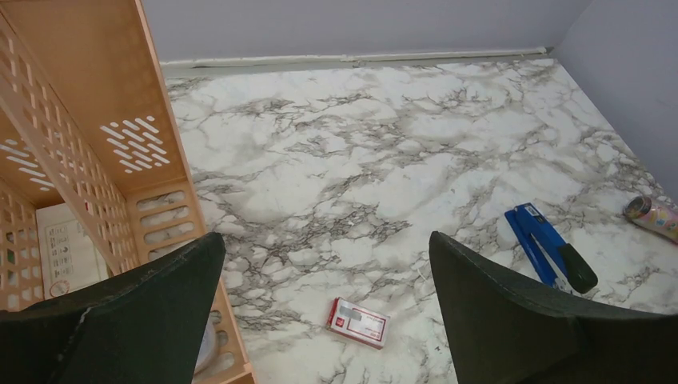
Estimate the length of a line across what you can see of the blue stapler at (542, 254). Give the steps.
Actual size: about 5.7 cm
Edge pixels: (531, 264), (562, 238)
Size in the image = sqrt((562 - 531)^2 + (264 - 238)^2) = 40 px
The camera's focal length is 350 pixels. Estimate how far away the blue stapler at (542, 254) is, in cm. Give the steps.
Distance = focal length * actual size / size in the image = 350 * 5.7 / 40 = 49.9 cm
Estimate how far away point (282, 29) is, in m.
0.586
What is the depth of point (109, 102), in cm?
31.0
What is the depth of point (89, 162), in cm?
31.6
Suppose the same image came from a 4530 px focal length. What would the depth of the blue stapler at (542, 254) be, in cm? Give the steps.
Distance = focal length * actual size / size in the image = 4530 * 5.7 / 40 = 645.5 cm
